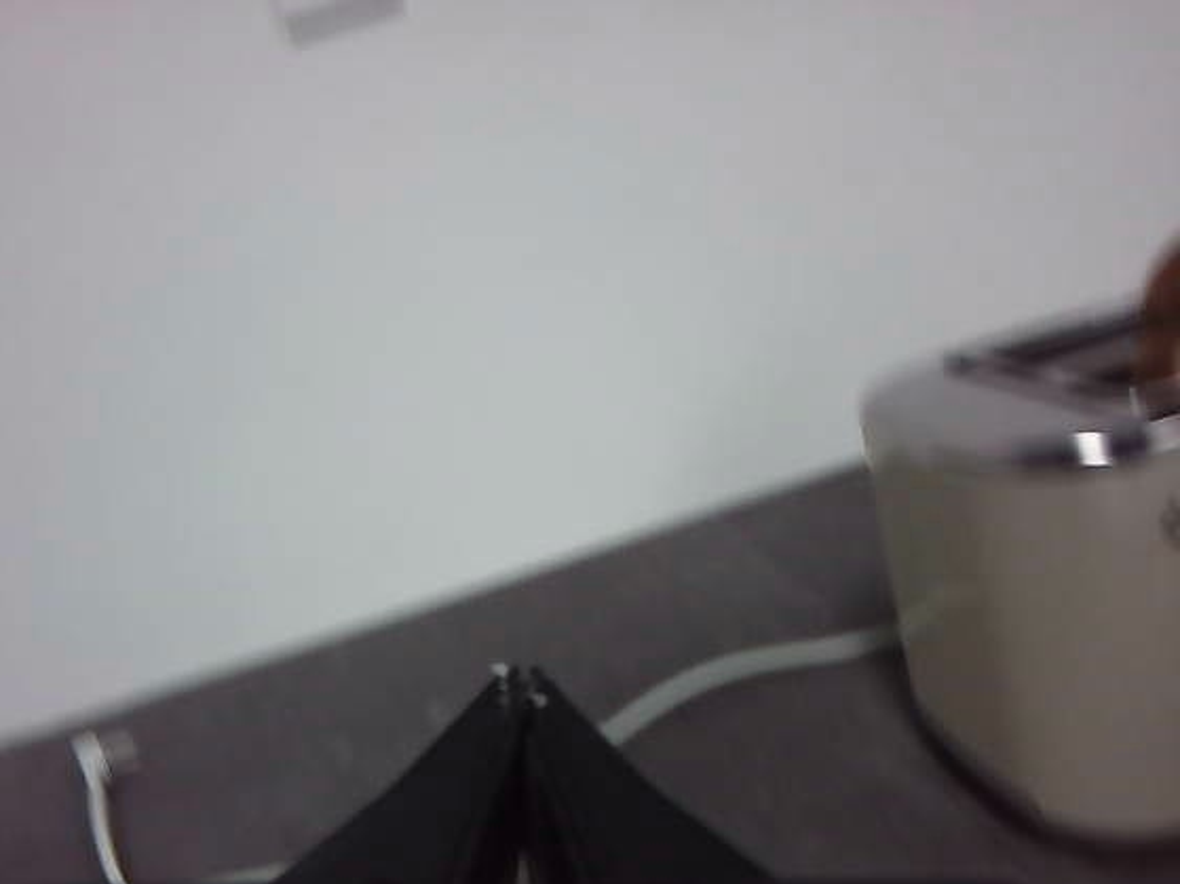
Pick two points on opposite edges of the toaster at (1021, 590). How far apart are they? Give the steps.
True size ≈ 20.1 cm
Endpoints: (1021, 336), (1021, 806)
Size in pixels = 806 - 336 = 470 px
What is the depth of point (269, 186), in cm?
70.4
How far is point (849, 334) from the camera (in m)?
0.818
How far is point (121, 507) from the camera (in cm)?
75.0
